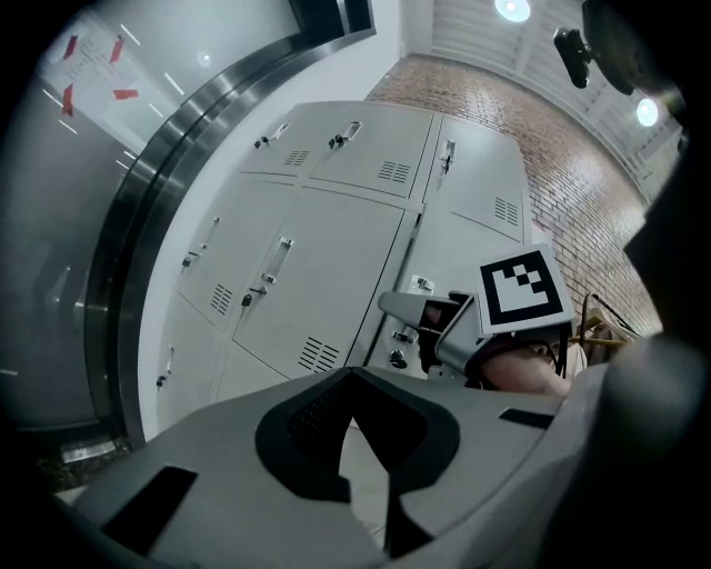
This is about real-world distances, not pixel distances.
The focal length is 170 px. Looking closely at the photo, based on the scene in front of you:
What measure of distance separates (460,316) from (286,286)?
0.318 m

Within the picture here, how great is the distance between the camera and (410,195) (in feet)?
1.123

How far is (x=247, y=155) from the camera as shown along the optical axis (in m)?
0.466

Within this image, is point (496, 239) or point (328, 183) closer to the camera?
point (496, 239)

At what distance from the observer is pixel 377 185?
0.359m

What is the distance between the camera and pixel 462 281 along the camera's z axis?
29.0 cm

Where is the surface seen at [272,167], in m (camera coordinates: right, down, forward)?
(-0.246, -0.347, 0.427)

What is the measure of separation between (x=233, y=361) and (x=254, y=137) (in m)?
0.756

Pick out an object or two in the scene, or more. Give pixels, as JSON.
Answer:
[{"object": "brick wall", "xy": [577, 188]}]

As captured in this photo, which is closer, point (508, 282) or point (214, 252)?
point (508, 282)

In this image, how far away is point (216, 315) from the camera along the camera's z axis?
0.350m

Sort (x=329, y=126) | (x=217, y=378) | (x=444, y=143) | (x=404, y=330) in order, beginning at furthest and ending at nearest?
(x=329, y=126)
(x=444, y=143)
(x=217, y=378)
(x=404, y=330)

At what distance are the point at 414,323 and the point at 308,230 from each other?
29.9 centimetres

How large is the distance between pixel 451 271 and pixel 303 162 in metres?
0.473

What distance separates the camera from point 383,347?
0.289 m

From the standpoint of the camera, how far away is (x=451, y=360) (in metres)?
0.105

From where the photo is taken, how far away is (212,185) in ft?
1.353

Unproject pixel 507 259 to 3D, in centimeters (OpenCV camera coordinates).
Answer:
(11.6, -1.6, 10.0)
